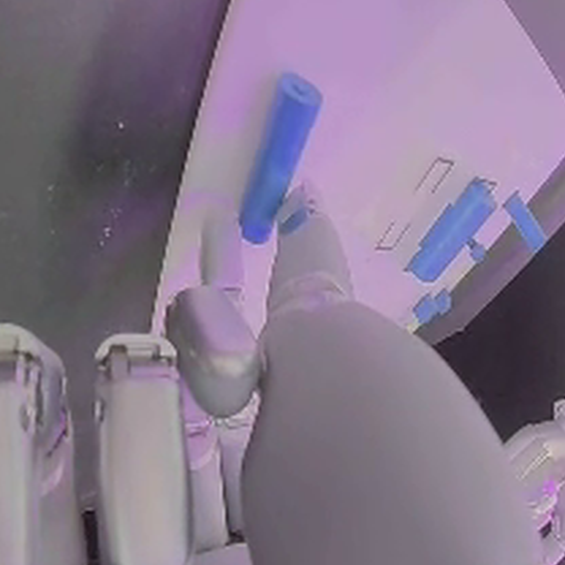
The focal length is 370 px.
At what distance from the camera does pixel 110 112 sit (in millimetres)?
92

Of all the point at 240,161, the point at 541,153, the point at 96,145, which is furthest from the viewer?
the point at 541,153

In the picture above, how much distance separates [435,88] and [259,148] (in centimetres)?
8.5

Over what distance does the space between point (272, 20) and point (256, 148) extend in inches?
1.47

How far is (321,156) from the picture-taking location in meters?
0.143

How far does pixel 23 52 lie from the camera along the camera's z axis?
67 mm

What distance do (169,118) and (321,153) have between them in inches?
2.44

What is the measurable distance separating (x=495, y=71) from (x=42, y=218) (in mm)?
202

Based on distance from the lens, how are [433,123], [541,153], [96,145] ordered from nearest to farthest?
[96,145]
[433,123]
[541,153]

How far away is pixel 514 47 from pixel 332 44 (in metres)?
0.113

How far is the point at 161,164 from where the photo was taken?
114 mm

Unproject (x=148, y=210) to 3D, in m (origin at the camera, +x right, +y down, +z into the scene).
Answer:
(-0.047, -0.021, 0.124)

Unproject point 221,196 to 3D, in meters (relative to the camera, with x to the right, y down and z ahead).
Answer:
(-0.022, -0.025, 0.131)

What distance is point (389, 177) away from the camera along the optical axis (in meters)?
0.176

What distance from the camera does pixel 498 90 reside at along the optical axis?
0.169 m

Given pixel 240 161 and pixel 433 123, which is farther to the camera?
pixel 433 123

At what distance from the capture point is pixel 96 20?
0.240 feet

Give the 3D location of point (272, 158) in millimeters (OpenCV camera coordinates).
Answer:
(-3, -32, 116)

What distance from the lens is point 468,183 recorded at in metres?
0.186

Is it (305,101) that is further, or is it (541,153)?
(541,153)

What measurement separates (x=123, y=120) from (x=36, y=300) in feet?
0.219

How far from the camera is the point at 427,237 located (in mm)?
208

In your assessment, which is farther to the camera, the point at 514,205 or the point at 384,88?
the point at 514,205
